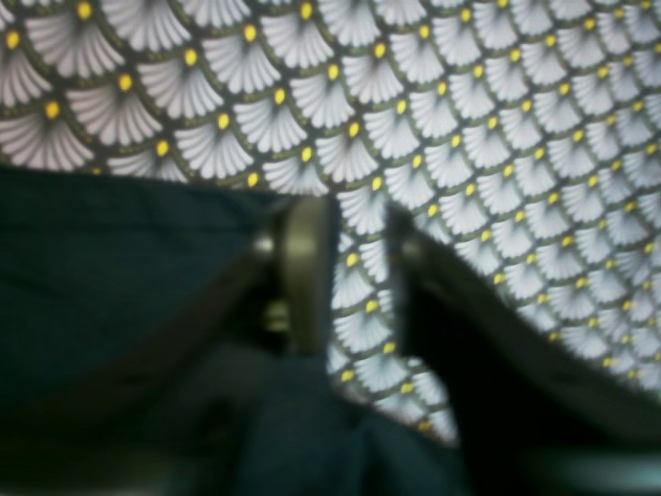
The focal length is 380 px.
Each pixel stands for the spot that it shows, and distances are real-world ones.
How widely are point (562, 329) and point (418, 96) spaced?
0.596 ft

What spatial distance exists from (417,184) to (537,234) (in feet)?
0.297

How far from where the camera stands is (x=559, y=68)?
0.709ft

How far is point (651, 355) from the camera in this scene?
279 millimetres

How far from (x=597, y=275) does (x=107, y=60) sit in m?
0.301

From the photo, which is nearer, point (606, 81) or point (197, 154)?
point (197, 154)

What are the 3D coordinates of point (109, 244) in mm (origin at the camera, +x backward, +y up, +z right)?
(-155, 1, -88)

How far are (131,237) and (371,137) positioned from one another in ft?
0.384

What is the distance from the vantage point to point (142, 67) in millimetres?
154

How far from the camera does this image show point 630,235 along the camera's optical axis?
0.252 metres

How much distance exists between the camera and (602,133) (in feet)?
0.762

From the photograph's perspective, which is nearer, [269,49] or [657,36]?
[269,49]

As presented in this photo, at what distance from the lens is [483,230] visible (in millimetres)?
215

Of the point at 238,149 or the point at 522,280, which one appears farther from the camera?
the point at 522,280

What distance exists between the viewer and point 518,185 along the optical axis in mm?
219

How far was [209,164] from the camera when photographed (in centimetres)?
16.7

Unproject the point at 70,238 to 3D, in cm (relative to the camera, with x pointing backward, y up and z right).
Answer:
(-15.1, 0.4, -10.0)
